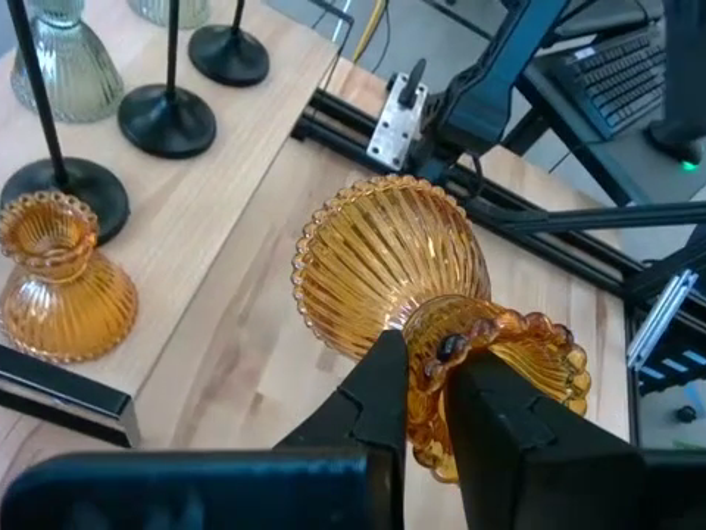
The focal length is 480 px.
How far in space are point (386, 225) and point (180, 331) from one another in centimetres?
36.8

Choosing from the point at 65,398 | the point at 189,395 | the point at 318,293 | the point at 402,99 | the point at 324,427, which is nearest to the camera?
the point at 324,427

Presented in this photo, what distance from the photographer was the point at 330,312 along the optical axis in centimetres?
13.2

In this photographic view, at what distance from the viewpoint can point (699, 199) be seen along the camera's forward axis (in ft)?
2.553

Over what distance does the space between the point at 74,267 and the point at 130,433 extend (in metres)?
0.132

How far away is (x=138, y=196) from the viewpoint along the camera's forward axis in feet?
1.120

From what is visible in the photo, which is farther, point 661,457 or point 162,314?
point 162,314

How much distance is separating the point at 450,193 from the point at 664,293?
0.317 meters

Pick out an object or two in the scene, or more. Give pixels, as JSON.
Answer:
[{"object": "ribbed amber glass candle holder", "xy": [400, 274]}]

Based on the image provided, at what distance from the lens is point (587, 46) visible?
0.817m

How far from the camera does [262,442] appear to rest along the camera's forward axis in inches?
16.94

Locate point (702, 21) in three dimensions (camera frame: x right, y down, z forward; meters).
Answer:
(0.087, -0.061, 0.113)

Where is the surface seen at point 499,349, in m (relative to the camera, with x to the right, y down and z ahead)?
(0.030, 0.017, 0.096)

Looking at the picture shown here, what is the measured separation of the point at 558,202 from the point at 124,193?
0.631 metres

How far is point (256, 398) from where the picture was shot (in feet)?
1.465

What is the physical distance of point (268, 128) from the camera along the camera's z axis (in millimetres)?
409

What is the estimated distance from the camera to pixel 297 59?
45.9 centimetres

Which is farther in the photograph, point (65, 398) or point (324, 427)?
point (65, 398)
